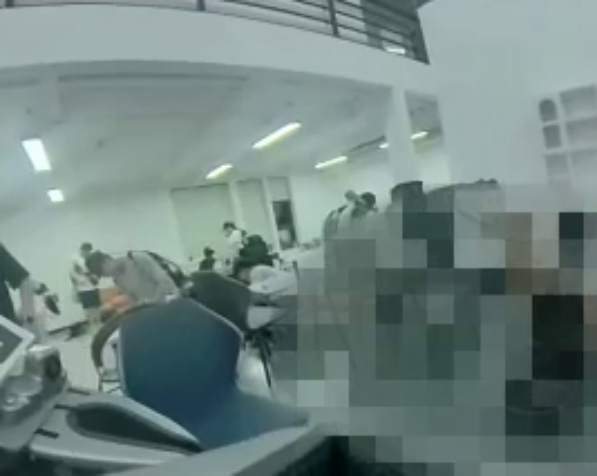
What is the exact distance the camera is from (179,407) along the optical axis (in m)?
1.20

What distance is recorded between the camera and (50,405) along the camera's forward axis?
0.19 metres

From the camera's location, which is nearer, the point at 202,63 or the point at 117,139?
the point at 202,63

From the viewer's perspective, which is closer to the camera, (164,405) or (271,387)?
(164,405)

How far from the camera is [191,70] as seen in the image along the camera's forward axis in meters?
2.81

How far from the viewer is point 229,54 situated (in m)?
2.83

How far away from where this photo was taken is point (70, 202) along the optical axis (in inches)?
226.60

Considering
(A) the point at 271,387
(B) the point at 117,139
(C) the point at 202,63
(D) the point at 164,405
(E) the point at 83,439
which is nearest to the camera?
(E) the point at 83,439

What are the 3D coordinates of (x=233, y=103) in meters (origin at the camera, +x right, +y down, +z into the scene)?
(-0.834, -1.689, 4.125)

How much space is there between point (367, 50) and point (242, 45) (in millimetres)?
1648

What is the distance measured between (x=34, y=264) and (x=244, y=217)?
415.5cm

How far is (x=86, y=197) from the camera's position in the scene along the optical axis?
5916 mm

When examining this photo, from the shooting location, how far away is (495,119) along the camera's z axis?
12.946 feet

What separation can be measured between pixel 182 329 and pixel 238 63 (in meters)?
2.49

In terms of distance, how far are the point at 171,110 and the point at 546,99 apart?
4.57 meters

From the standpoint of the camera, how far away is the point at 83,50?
223.3 cm

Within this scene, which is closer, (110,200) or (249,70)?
(249,70)

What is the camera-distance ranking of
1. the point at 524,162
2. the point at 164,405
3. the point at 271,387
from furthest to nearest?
the point at 524,162
the point at 271,387
the point at 164,405

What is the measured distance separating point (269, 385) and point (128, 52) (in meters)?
2.80

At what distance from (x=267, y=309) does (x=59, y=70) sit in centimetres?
247.0

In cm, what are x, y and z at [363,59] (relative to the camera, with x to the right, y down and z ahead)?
(72.9, -212.3, 369.3)

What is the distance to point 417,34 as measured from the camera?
4713 mm

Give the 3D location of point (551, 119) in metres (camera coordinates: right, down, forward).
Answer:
(3.009, -1.478, 3.323)
